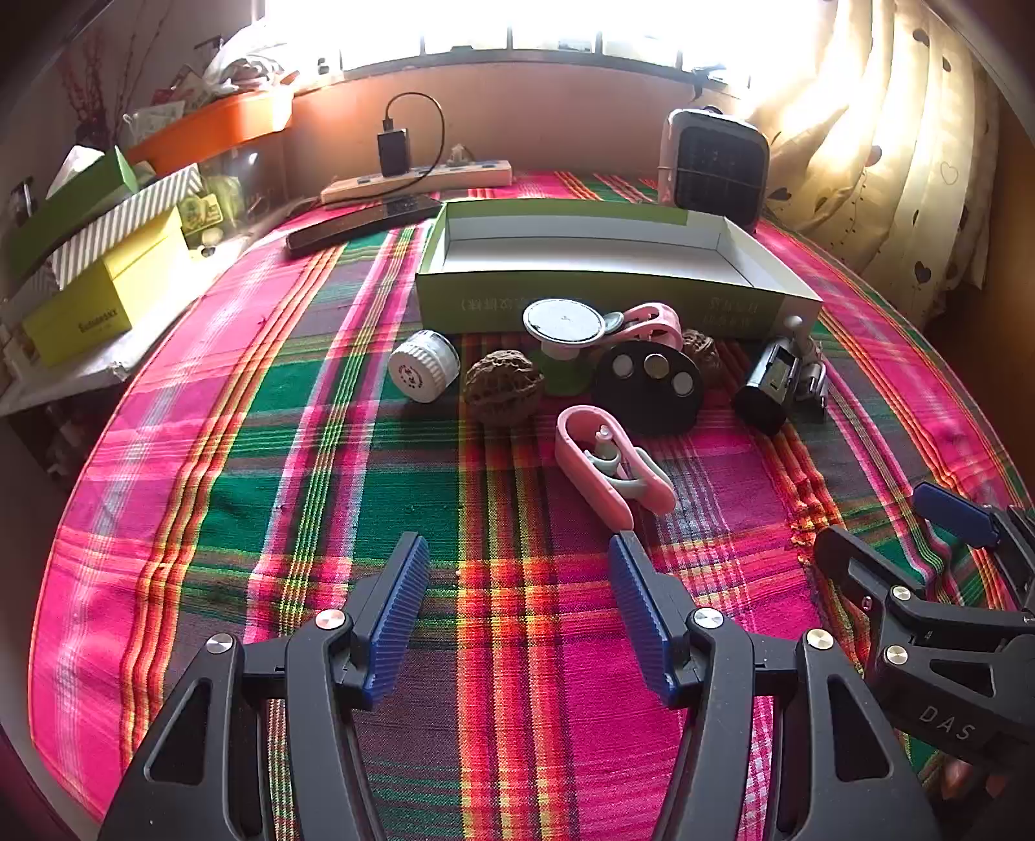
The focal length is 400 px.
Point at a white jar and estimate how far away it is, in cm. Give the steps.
Location: (424, 366)
Opposite edges: (402, 342), (446, 389)
Size in the image = √((446 − 402)² + (389 − 342)²) = 64 px
Actual size ≈ 2.7 cm
Depth = focal length × actual size ÷ size in the image = 400 × 2.7 ÷ 64 = 16.9 cm
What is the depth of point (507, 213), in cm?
27.8
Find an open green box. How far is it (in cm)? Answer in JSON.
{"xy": [609, 295], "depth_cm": 18.6}
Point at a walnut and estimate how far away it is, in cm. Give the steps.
Location: (503, 389)
Opposite edges: (464, 388), (544, 388)
Size in the image = 544 − 464 = 80 px
Actual size ≈ 3.0 cm
Depth = focal length × actual size ÷ size in the image = 400 × 3.0 ÷ 80 = 15.0 cm
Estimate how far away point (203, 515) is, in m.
0.13
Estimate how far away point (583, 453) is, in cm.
13.5
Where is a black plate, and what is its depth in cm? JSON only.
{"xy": [649, 389], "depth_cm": 15.6}
